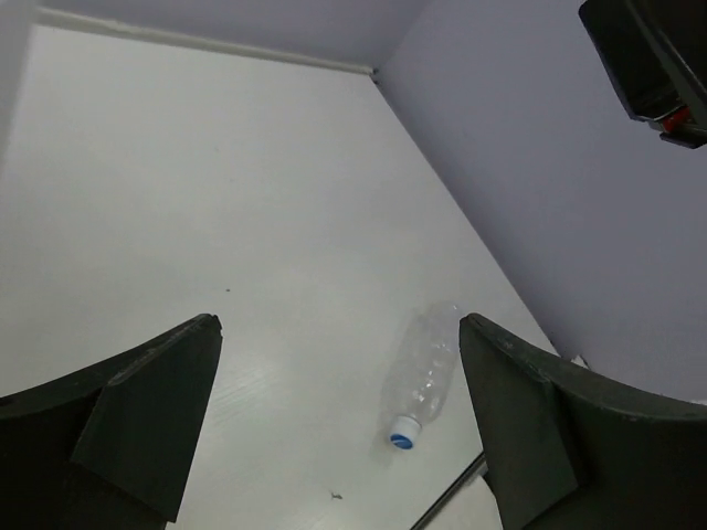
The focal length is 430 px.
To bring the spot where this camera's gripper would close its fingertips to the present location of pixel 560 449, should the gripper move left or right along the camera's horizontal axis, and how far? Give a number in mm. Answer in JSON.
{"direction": "right", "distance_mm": 42}

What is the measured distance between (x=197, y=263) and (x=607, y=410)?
44.5 cm

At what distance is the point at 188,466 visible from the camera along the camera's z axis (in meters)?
0.122

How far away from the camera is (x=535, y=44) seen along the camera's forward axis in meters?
0.742

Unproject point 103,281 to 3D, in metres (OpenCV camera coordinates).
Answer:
(-0.233, 0.009, 0.393)

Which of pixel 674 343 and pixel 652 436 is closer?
pixel 652 436

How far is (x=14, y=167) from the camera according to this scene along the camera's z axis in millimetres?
401

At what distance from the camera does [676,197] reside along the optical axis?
2.127ft

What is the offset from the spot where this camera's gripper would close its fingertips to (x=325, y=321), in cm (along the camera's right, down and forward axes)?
(-3.1, 4.4, 36.3)

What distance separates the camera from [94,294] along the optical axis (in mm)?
383

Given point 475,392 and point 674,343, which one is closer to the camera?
point 475,392

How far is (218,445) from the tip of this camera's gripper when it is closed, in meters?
0.289

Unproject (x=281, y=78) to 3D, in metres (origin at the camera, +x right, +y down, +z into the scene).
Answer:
(-0.127, -0.322, 0.721)

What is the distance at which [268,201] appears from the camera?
56.2 centimetres

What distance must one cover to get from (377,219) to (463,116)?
1.136 ft

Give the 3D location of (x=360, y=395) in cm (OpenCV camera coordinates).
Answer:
(0.4, 14.1, 48.9)

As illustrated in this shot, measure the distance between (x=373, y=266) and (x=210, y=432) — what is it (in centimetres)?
31.6

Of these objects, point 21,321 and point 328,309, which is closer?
point 21,321

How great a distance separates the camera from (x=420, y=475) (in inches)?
18.86

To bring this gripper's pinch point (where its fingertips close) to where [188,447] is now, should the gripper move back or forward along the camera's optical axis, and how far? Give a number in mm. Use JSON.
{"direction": "back", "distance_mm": 27}

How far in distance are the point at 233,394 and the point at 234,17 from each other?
0.580m

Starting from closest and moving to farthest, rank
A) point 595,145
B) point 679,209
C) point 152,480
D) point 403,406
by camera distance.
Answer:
1. point 152,480
2. point 403,406
3. point 679,209
4. point 595,145

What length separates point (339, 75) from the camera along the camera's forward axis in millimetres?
839

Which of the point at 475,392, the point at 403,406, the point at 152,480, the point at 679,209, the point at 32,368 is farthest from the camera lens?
the point at 679,209

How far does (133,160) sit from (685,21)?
48.7cm

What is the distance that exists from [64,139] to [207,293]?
21.8cm

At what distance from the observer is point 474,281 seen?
737mm
